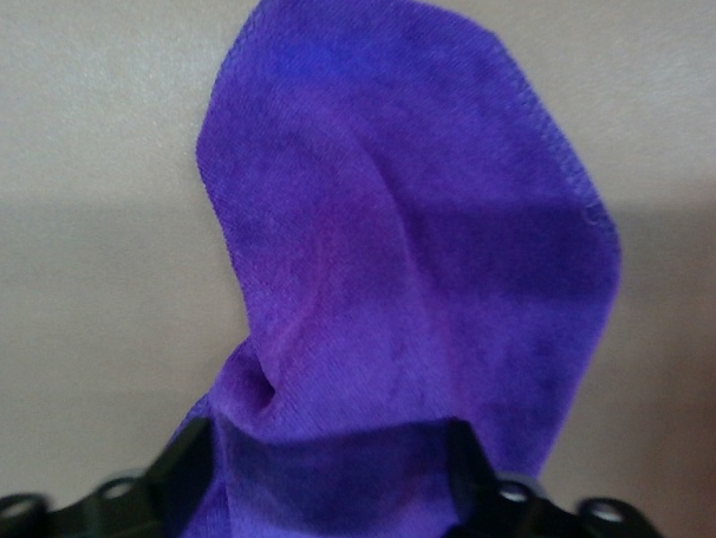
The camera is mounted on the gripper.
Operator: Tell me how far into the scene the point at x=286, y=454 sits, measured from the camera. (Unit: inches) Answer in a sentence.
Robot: In this image, the depth of the point at x=286, y=454 is roughly 5.3 in.
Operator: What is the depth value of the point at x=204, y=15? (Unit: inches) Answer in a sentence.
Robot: The distance between the lens and the point at x=204, y=15 is 5.6 in.
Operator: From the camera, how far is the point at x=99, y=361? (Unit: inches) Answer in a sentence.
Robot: The distance from the camera to the point at x=99, y=361 is 6.7 in.
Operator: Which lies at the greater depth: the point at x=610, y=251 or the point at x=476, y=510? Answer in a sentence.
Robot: In terms of distance to the camera, between the point at x=610, y=251 and the point at x=476, y=510 the larger belongs to the point at x=610, y=251.
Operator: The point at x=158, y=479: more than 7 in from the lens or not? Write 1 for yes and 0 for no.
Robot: 0
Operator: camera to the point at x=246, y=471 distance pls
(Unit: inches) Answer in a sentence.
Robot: Looking through the camera, the point at x=246, y=471 is about 5.6 in away.
